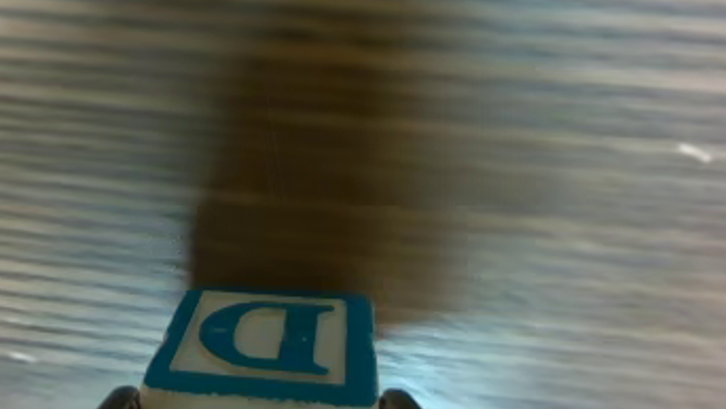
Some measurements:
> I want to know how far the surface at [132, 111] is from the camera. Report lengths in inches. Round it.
The surface at [132, 111] sits about 4 inches away.
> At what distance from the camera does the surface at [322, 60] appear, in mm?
That's 100 millimetres.
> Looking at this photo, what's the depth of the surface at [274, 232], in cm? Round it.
11 centimetres or so.
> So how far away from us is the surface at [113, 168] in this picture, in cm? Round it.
About 10 centimetres.
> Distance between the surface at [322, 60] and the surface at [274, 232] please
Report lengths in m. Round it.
I'd say 0.03 metres.
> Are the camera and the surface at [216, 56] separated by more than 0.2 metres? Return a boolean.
False
